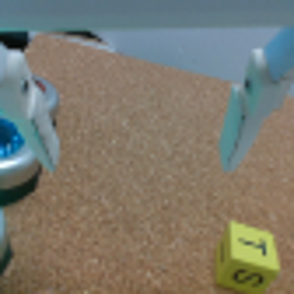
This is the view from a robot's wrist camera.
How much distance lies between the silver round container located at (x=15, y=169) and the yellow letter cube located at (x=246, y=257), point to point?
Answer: 177mm
